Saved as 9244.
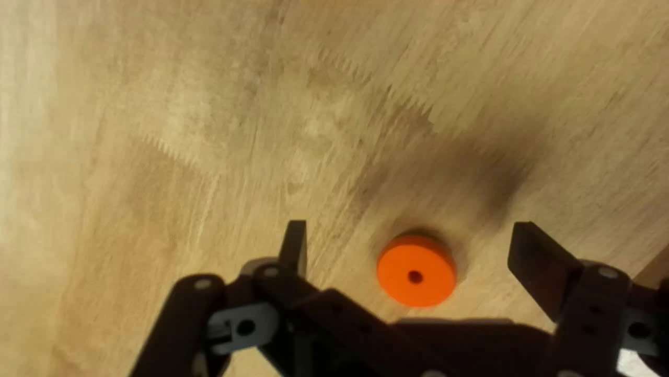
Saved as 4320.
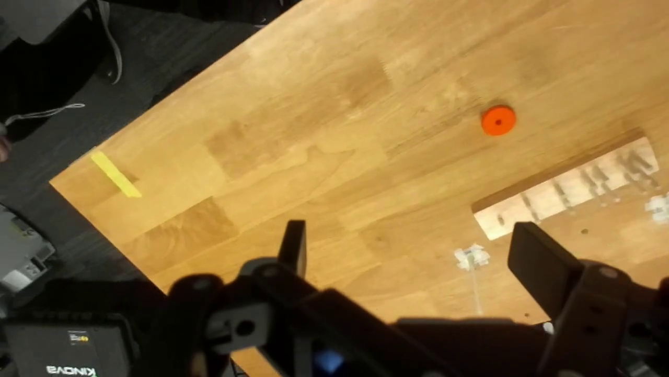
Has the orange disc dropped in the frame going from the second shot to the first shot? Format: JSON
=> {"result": "yes"}
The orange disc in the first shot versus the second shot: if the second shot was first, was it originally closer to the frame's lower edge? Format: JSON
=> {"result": "no"}
